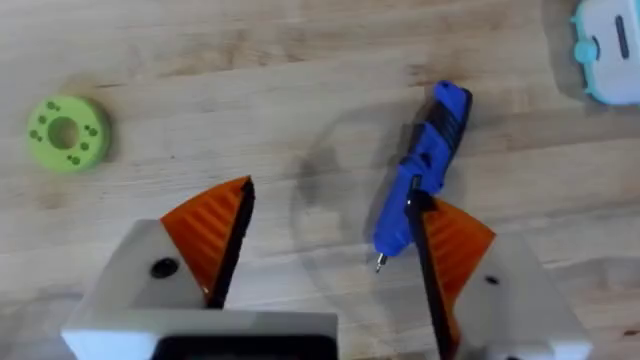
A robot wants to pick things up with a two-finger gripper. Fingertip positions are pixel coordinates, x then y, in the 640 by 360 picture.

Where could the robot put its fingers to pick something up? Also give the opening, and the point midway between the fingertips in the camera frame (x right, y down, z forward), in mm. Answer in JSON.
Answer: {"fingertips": [[74, 137], [77, 90]], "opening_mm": 57, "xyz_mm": [-295, -72, 434]}

